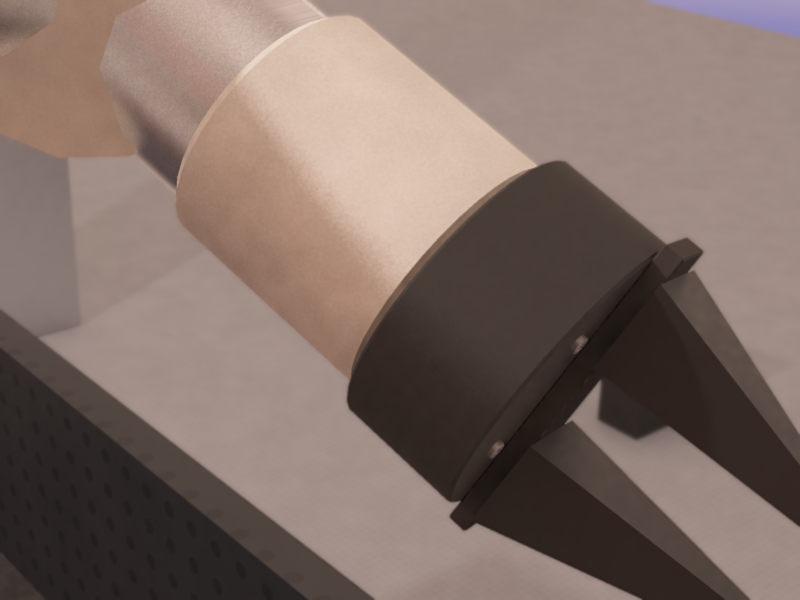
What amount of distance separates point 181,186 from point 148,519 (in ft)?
0.966

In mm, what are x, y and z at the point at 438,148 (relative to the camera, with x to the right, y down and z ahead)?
(9, -36, 330)

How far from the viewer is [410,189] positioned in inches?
12.76

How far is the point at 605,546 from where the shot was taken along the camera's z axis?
1.097ft

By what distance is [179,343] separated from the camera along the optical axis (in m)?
2.384

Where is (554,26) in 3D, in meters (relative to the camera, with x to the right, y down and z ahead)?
(0.522, -0.923, 4.640)

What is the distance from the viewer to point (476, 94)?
151.87 inches

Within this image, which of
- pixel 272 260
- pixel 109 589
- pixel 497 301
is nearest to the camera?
pixel 497 301

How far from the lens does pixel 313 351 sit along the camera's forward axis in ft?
7.770

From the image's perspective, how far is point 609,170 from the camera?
10.774ft

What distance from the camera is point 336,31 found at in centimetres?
34.7

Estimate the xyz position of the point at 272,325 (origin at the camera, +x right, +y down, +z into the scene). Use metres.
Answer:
(-0.228, 0.046, 2.459)

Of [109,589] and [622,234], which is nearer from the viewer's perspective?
[622,234]

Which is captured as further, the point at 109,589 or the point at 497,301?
the point at 109,589

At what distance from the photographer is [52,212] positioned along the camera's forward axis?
7.629 ft

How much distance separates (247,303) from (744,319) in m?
0.917

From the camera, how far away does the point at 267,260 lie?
0.340 m

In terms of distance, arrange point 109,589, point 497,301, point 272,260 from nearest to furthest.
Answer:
point 497,301, point 272,260, point 109,589

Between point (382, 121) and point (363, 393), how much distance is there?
0.066 m

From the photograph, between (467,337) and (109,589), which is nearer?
(467,337)

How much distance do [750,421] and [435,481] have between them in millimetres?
76

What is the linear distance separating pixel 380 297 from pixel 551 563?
60.88 inches
